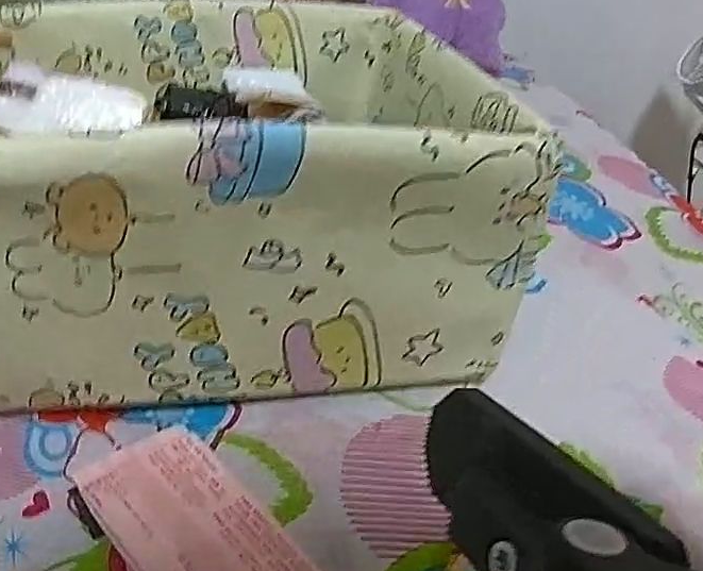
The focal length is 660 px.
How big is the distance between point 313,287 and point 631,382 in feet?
0.496

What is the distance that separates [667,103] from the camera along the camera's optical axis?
2.792ft

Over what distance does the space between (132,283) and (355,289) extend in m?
0.064

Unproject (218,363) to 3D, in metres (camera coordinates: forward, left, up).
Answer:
(0.196, 0.040, -0.024)

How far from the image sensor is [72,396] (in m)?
0.187

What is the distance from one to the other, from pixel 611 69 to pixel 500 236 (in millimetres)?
732

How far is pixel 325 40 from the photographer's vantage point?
0.290 metres

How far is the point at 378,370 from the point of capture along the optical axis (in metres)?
0.216

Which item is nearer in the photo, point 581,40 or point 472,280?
point 472,280

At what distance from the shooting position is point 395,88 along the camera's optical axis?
286 mm

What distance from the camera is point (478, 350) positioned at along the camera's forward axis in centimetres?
22.3

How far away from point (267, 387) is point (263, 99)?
100 millimetres

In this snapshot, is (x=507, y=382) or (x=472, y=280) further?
(x=507, y=382)

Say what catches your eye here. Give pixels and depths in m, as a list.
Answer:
- pale yellow cartoon-print fabric box (202, 270): 0.173 m

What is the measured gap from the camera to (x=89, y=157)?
0.462 feet

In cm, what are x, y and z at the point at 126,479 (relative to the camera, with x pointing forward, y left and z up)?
(17.3, 6.3, -5.5)

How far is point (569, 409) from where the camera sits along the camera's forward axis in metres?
0.237

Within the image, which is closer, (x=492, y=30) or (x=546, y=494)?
(x=546, y=494)
